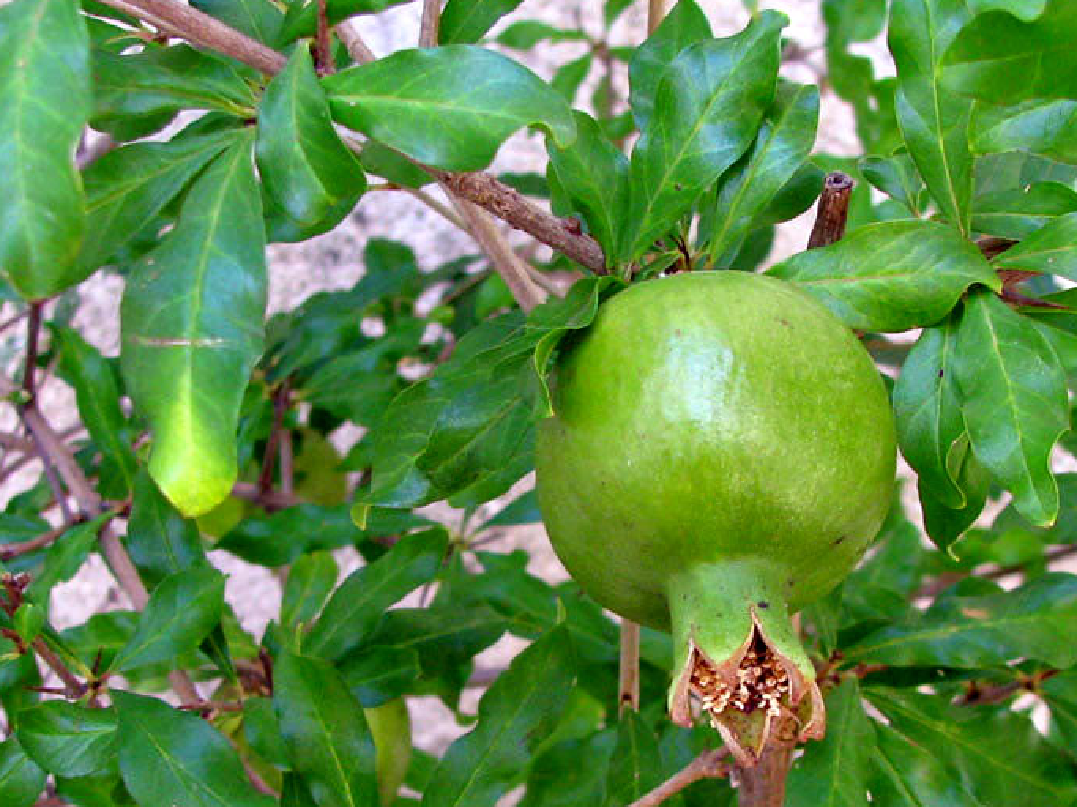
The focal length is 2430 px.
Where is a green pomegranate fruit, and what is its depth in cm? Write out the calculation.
Position in the image: (718, 479)
Endpoints: (696, 275), (749, 755)
Size in pixels = sqrt((749 - 696)**2 + (755 - 275)**2) = 483 px
Real size ~ 7.5 cm
Depth = focal length * real size / size in pixels = 2430 * 7.5 / 483 = 37.7 cm
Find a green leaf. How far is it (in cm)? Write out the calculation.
Position in the image: (199, 333)
Endpoints: (178, 509), (235, 142)
Size in pixels = sqrt((235 - 178)**2 + (509 - 142)**2) = 371 px
Real size ~ 5.3 cm
Depth = focal length * real size / size in pixels = 2430 * 5.3 / 371 = 34.7 cm
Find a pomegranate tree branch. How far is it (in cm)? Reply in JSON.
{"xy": [207, 38], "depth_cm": 35.9}
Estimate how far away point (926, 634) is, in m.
0.474
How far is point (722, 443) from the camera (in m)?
0.363
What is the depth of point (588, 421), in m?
0.373
